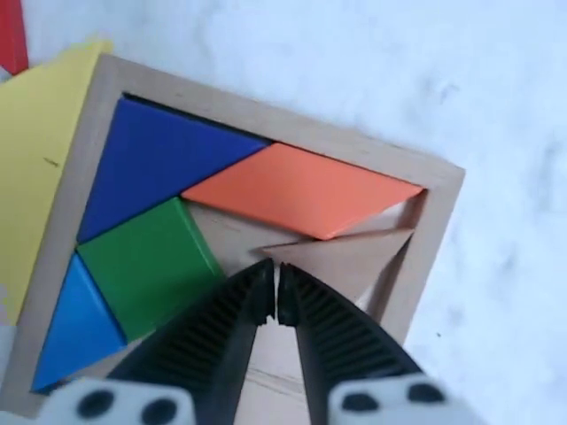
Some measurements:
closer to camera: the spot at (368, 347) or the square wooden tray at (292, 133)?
The spot at (368, 347)
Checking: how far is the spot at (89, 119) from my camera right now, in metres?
0.125 m
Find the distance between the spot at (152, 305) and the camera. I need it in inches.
5.1 in
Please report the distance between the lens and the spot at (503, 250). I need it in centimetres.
13.9 cm
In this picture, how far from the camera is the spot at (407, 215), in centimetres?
13.6 cm
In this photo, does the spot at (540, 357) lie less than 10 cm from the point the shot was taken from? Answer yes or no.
No
